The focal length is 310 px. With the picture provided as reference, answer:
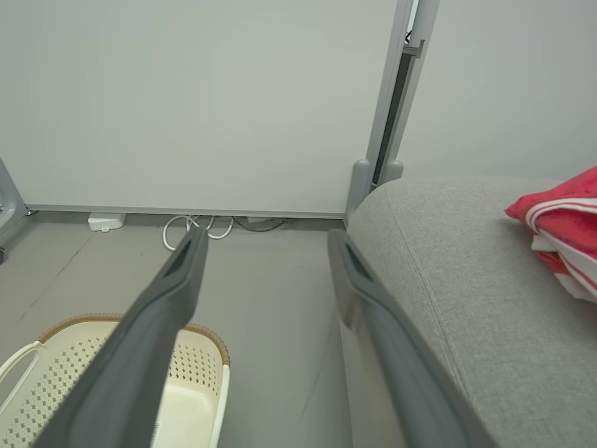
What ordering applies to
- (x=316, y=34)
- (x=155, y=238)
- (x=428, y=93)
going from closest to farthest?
(x=316, y=34) < (x=428, y=93) < (x=155, y=238)

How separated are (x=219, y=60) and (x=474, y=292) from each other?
595 millimetres

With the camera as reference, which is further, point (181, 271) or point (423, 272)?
point (423, 272)

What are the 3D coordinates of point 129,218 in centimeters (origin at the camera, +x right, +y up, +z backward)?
(-51.5, 1.6, -87.7)

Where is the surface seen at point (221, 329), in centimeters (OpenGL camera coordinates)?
(-15.9, -21.7, -61.2)

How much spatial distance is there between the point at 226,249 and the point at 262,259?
0.105 m

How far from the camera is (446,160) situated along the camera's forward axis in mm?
756

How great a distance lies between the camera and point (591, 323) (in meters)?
0.242

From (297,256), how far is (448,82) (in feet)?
1.693

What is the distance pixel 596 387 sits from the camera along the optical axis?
0.205 meters

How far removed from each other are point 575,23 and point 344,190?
1.784 feet

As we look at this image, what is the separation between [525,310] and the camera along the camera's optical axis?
0.255m

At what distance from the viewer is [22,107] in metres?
0.620

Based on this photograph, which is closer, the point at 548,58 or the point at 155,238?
the point at 548,58

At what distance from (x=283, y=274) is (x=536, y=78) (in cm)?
68.4

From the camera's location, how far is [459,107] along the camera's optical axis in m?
0.677

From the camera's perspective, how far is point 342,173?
2.519ft

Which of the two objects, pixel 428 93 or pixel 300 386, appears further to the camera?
pixel 428 93

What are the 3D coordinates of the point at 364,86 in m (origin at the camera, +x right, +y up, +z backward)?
(0.137, 0.288, -0.644)

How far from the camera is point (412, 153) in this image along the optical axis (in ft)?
2.441

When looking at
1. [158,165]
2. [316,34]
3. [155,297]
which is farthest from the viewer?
[158,165]

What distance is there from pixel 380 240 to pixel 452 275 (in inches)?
4.09

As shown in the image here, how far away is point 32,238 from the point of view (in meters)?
0.773
